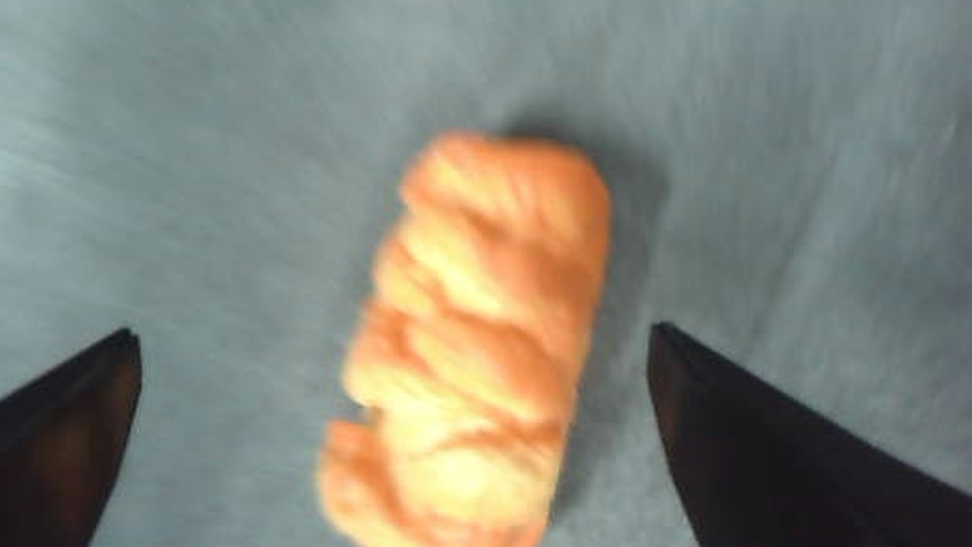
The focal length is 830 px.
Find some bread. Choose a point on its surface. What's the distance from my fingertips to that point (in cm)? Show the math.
Where the fingertips would meet: pixel (399, 353), depth ~ 12.3 cm
Bread: pixel (477, 351), depth ~ 19.8 cm
Forward = object depth - fingertip depth = 19.8 - 12.3 = 7.5 cm
Right of the fingertips ~ 1.9 cm
Down from the fingertips ~ 1.7 cm
Total distance = sqrt(forward**2 + right**2 + down**2) = sqrt(7.5**2 + 1.9**2 + 1.7**2) = 7.9 cm
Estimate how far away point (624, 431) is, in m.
0.222
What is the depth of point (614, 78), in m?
0.249
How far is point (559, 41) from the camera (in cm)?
25.8
